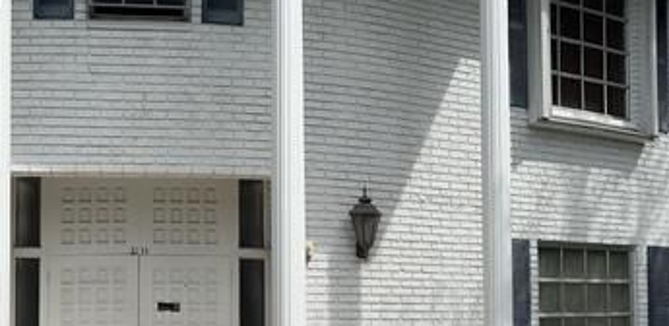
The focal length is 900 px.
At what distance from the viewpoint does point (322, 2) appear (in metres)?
8.51

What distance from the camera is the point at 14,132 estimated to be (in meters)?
8.32

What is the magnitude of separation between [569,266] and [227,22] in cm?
431

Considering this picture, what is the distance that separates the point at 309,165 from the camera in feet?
27.2

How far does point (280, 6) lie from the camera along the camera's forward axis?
6.91 meters

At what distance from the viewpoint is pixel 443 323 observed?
855 cm

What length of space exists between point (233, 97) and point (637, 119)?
15.5 ft

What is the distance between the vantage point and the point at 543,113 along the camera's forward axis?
9.23m

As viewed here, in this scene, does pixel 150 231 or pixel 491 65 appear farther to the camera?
pixel 150 231

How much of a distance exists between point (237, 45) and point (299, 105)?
70.3 inches

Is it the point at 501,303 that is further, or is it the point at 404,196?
the point at 404,196

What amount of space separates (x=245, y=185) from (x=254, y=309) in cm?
121

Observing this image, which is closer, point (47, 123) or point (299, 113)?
point (299, 113)

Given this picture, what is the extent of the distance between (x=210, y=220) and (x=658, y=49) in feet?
18.0

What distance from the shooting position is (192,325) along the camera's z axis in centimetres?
896

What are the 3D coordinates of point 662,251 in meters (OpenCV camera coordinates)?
(3.82, 1.01, 10.11)

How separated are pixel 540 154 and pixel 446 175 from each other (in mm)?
1241

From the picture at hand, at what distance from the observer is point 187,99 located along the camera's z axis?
8.32 meters

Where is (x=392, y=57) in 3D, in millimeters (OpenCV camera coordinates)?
(563, -993, 8682)

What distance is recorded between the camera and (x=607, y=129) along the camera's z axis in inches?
380

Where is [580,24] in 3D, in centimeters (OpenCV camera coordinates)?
(274, -156, 995)
